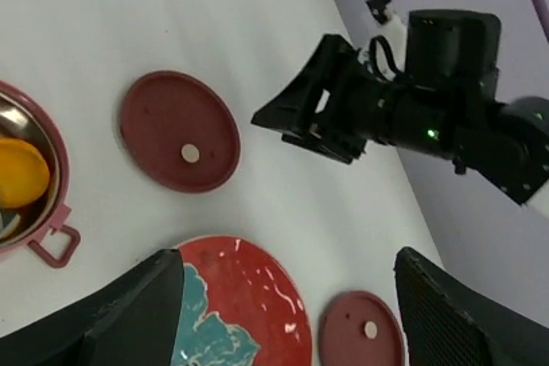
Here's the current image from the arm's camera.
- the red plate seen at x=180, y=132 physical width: 143 millimeters
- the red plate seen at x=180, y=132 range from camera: 583 millimeters
